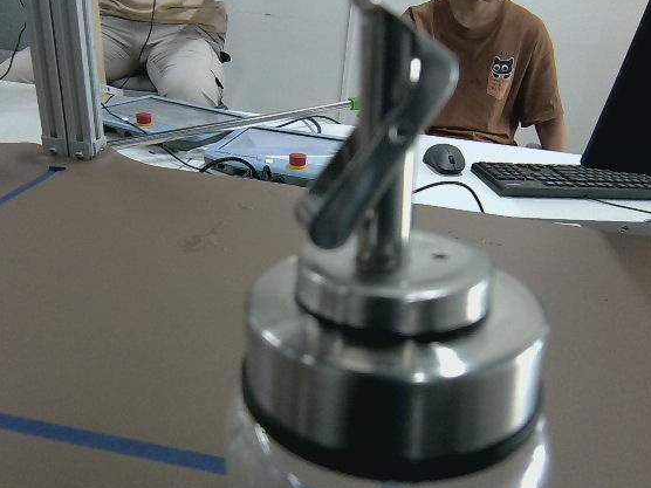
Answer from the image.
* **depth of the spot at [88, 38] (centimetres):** 58
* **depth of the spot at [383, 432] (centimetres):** 12
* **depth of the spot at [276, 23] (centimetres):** 240
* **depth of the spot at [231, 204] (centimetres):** 58
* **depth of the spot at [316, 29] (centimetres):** 239
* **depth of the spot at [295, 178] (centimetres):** 89
